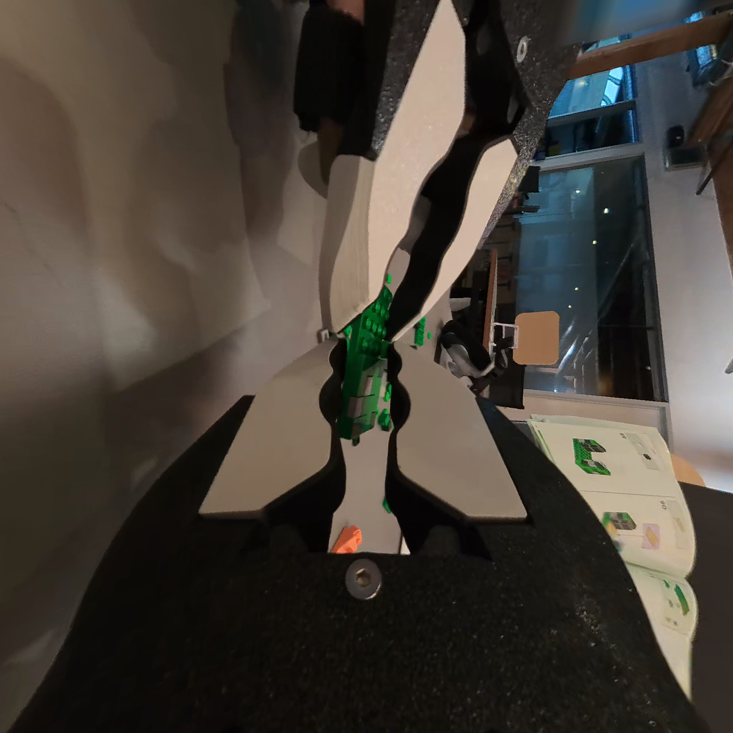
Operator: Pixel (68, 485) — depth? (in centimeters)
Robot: 8.7 cm.
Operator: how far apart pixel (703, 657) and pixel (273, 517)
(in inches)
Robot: 23.1 in.
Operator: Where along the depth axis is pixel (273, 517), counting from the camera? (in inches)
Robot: 2.5 in.
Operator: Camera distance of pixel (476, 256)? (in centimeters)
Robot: 478.0 cm.
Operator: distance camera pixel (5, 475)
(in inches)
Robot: 3.0 in.
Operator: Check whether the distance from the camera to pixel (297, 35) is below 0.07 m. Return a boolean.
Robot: False
